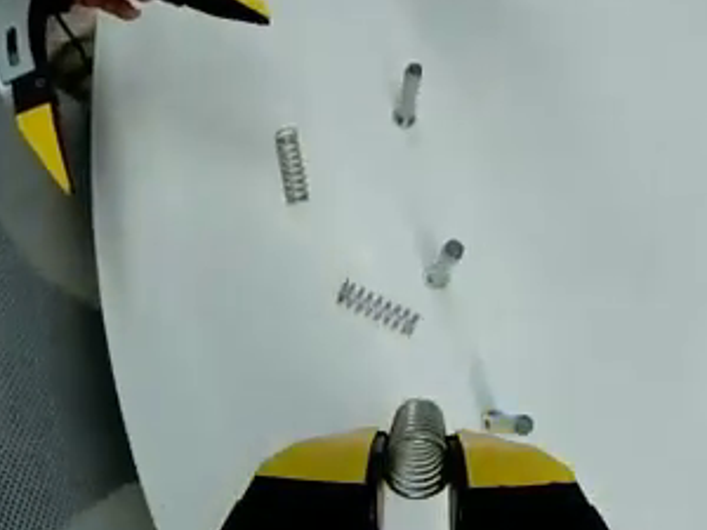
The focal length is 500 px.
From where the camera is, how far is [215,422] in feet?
0.956

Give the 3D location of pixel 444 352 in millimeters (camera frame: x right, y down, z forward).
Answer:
(56, 55, 306)

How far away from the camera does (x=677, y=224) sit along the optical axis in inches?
13.04

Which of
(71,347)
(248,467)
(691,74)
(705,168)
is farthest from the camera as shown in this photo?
(691,74)

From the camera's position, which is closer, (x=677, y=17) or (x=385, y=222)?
(x=385, y=222)

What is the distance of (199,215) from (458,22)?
0.265 metres

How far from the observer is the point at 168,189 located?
0.335 meters

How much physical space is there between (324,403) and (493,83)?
270 millimetres

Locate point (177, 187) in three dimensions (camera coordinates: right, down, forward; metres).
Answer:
(-0.125, -0.053, 0.336)

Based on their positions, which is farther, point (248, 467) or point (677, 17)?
point (677, 17)

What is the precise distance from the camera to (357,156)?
1.126ft

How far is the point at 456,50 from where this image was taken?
373 mm

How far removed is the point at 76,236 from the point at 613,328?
1.311 feet

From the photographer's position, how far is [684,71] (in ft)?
1.237

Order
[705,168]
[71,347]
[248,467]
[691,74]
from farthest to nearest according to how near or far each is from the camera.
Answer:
1. [691,74]
2. [705,168]
3. [71,347]
4. [248,467]

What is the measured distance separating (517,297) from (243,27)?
12.03 inches

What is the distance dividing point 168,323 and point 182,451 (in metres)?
0.082

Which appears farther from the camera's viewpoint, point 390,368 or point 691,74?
point 691,74

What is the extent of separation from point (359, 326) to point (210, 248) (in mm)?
110

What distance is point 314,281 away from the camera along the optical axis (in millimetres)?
318

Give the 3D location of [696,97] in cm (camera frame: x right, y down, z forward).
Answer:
(32.1, -15.3, 36.9)

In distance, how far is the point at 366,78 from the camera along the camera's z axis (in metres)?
0.362

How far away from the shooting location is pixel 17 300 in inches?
10.87
